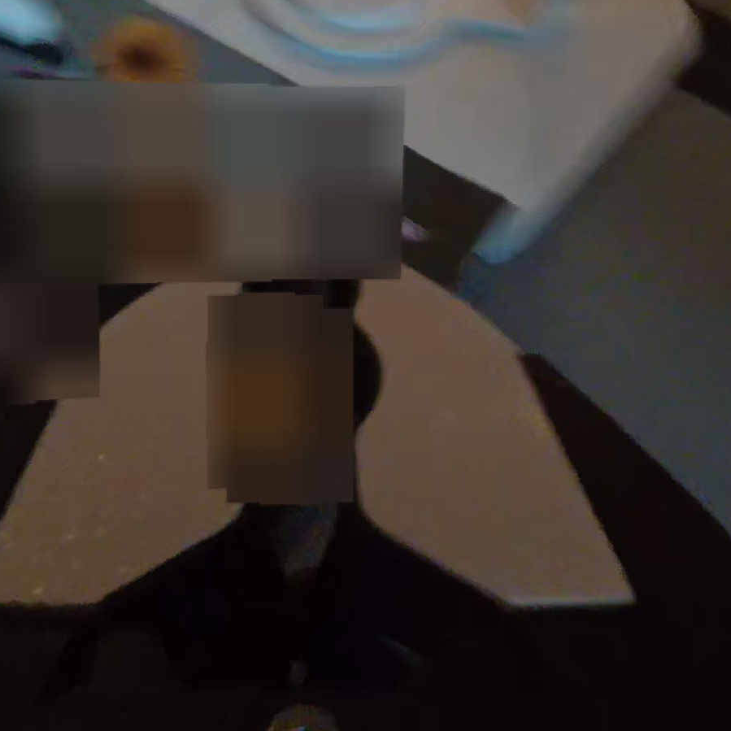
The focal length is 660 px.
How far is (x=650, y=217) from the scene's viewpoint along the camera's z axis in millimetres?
213

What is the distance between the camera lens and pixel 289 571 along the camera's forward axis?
164 millimetres

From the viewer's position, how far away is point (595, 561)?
0.072 meters

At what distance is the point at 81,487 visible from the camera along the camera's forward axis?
7.4 cm

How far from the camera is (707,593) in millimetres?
70

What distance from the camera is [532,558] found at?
7.1cm

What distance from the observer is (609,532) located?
75 mm

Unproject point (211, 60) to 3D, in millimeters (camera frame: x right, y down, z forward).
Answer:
(-55, -109, 218)

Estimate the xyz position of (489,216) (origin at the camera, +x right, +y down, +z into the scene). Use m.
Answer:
(0.037, -0.048, 0.204)

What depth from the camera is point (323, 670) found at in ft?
0.514

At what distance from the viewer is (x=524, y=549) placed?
0.072 metres
